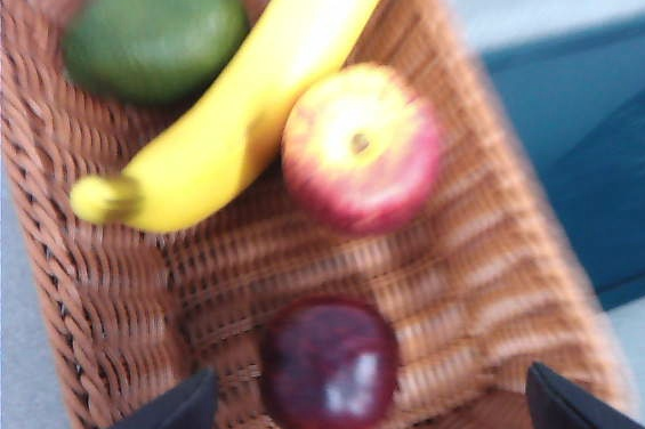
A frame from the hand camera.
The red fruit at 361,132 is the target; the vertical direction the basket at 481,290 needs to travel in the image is up.
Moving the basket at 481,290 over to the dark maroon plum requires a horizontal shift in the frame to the left.
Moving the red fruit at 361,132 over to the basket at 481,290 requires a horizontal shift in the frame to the right.
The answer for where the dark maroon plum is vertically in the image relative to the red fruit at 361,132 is down.
